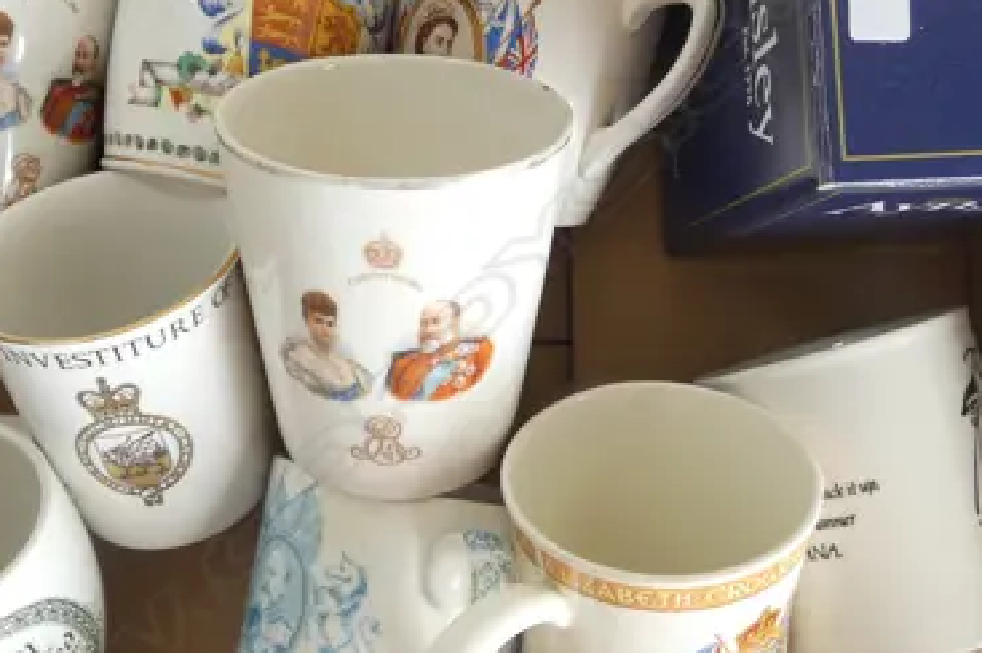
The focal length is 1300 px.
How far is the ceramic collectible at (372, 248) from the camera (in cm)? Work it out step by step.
Edge pixels: (392, 52), (392, 499)
Physical span ≈ 11.6 cm
Span in pixels = 499 − 52 = 447 px
Depth = focal length × physical span ÷ span in pixels = 1300 × 11.6 ÷ 447 = 33.7 cm
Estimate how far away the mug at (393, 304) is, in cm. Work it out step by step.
Edge pixels: (393, 52), (396, 502)
Physical span ≈ 11.7 cm
Span in pixels = √((396 − 393)² + (502 − 52)²) = 450 px
Depth = focal length × physical span ÷ span in pixels = 1300 × 11.7 ÷ 450 = 33.8 cm
